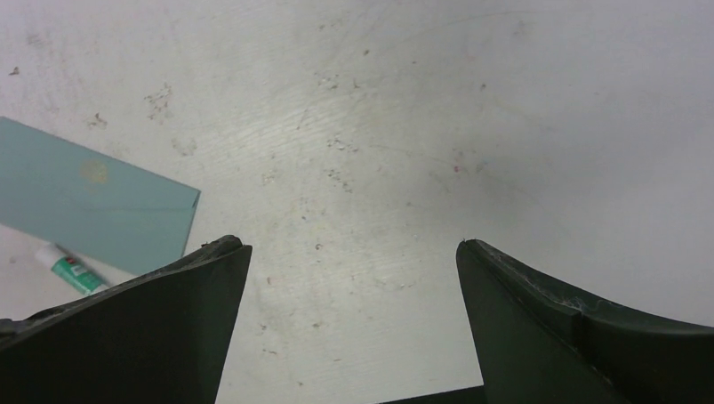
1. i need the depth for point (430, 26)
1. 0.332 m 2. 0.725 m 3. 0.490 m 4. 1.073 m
1.
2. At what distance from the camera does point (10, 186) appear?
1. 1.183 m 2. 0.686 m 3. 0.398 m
3.
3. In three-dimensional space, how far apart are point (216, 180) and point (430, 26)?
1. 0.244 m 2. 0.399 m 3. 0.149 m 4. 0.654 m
1.
